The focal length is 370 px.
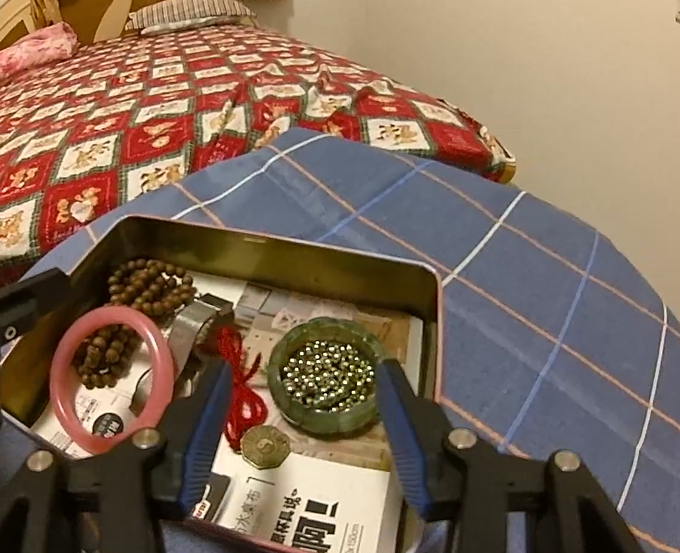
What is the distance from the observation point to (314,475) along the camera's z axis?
0.153 m

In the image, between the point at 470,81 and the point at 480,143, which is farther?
the point at 470,81

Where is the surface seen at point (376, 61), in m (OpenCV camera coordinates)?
(0.243, -1.246, 1.894)

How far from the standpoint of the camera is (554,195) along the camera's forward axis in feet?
3.998

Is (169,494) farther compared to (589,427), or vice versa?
(589,427)

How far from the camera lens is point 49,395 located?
0.155 metres

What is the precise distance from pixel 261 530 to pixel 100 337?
13.0 cm

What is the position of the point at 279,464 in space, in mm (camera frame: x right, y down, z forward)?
(-26, 87, 155)

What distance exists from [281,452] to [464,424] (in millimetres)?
96

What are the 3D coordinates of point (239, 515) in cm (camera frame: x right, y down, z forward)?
(-4.1, 10.4, 13.2)

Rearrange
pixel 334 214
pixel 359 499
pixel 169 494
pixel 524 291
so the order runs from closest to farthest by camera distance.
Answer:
1. pixel 169 494
2. pixel 359 499
3. pixel 524 291
4. pixel 334 214

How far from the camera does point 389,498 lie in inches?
5.77

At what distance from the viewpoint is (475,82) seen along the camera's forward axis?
1.357 meters

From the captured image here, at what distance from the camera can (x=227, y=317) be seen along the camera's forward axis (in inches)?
7.78

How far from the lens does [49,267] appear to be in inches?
8.71

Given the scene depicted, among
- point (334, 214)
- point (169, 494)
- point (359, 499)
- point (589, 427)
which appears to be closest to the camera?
point (169, 494)

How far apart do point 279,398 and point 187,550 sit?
8.8cm

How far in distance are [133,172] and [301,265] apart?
25.8cm

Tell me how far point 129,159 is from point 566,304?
449 mm

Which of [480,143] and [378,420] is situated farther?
[480,143]

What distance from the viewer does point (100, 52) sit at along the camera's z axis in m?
1.107

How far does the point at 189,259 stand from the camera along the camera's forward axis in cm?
22.9

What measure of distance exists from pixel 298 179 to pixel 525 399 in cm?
24.3
